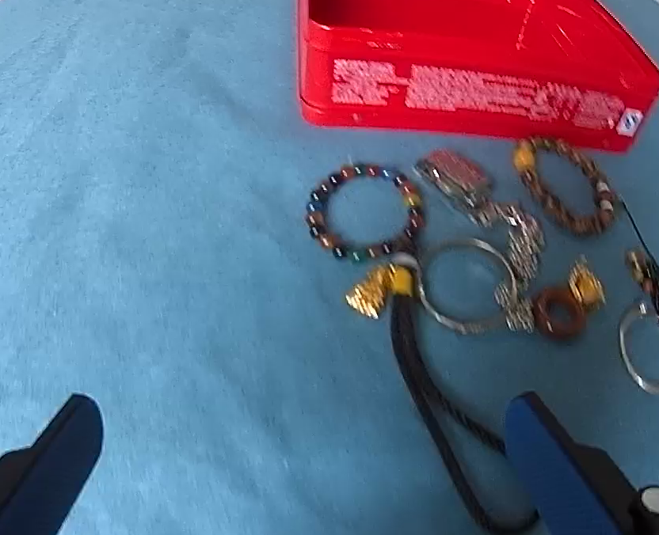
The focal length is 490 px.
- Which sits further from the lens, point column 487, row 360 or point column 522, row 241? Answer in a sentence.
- Between point column 522, row 241 and point column 487, row 360, the more distant from the lens is point column 522, row 241.
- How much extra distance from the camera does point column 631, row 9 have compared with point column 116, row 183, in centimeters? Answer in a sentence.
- The range offset of point column 631, row 9 beyond point column 116, row 183 is 28.8 centimeters.
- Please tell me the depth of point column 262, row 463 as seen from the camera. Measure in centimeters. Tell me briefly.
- Point column 262, row 463 sits 16.4 centimeters from the camera.
